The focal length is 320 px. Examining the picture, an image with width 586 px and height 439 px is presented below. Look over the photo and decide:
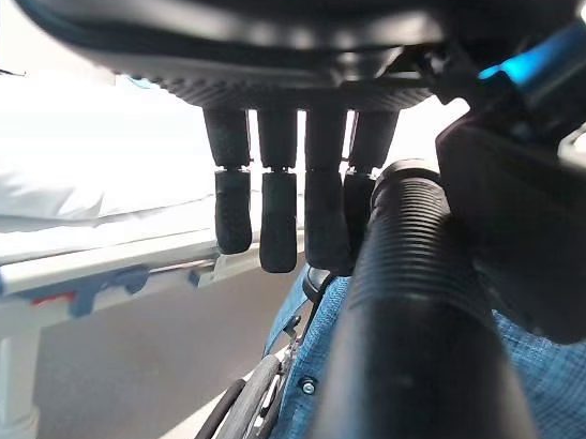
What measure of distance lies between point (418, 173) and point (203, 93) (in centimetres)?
6.0

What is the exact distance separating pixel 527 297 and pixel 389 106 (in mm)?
53

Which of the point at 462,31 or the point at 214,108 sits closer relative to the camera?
the point at 462,31

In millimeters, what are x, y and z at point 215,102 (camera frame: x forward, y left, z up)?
(78, 18, 28)

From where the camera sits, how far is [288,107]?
8.2cm

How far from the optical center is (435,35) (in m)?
0.053

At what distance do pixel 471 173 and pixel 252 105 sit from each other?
5.2cm

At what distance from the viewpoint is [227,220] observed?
123 millimetres

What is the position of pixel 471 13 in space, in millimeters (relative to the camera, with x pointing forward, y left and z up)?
(48, -27, 32)

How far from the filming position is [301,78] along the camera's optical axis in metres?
0.063

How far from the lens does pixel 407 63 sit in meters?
0.061

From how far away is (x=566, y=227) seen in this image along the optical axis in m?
0.054

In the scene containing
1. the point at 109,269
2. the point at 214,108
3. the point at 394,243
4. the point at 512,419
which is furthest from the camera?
the point at 109,269

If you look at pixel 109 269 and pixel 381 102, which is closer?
pixel 381 102

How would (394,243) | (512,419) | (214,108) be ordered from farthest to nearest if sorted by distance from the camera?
(214,108), (394,243), (512,419)

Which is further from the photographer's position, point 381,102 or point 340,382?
point 381,102

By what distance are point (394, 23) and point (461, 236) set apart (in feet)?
0.145

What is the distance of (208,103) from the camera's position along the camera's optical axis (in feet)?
0.256

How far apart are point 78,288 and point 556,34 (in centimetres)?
36.3

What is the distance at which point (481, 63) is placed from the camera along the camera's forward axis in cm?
5.5

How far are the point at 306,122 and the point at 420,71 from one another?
3.8 centimetres

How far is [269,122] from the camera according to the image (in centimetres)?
10.0

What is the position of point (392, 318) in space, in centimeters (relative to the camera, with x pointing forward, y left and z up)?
(5.0, -1.6, -1.6)
